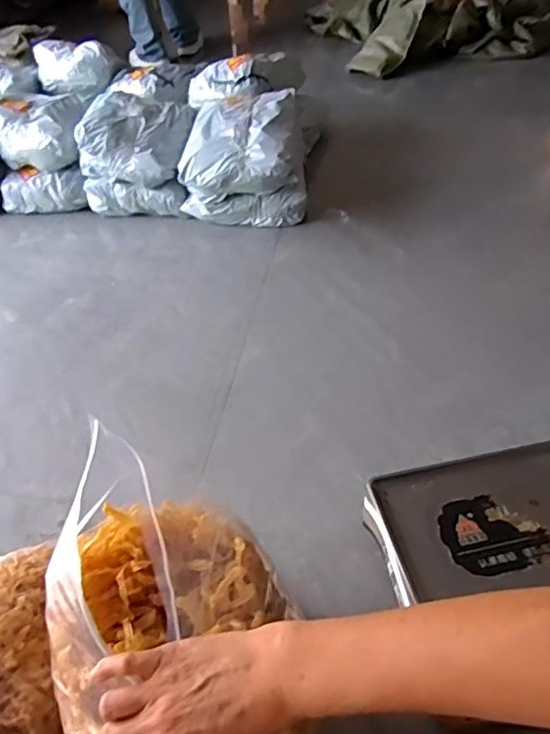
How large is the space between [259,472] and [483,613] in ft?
2.486

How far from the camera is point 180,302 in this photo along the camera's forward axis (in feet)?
4.572

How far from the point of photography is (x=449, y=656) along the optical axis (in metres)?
0.301

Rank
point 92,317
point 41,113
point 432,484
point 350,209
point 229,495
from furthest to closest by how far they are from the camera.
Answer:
point 350,209 → point 41,113 → point 92,317 → point 229,495 → point 432,484

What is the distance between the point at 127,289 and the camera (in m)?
1.469

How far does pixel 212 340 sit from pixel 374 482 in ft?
1.767

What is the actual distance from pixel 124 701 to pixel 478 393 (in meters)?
0.988

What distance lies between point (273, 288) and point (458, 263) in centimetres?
46.2

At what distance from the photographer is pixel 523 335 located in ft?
4.268

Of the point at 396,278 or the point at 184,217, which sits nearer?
the point at 396,278

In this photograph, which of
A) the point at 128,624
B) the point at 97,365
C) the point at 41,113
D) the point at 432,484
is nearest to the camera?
the point at 128,624

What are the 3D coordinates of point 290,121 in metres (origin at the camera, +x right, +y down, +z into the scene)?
(0.041, -0.654, 1.544)

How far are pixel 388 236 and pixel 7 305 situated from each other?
1.024 meters

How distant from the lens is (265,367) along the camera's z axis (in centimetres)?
119.8

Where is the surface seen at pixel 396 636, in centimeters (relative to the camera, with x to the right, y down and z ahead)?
(6.7, 14.9, 31.8)

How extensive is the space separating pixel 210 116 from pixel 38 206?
0.578 metres

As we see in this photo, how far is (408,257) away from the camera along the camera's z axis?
1.487 meters

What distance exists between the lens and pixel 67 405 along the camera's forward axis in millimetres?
1178

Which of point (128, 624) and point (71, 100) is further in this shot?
point (71, 100)

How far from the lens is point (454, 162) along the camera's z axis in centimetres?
181.1

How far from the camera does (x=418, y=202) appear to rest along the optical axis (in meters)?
1.773

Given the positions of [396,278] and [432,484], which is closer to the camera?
[432,484]

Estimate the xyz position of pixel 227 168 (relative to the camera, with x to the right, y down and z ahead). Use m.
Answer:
(-0.125, -0.514, 1.491)
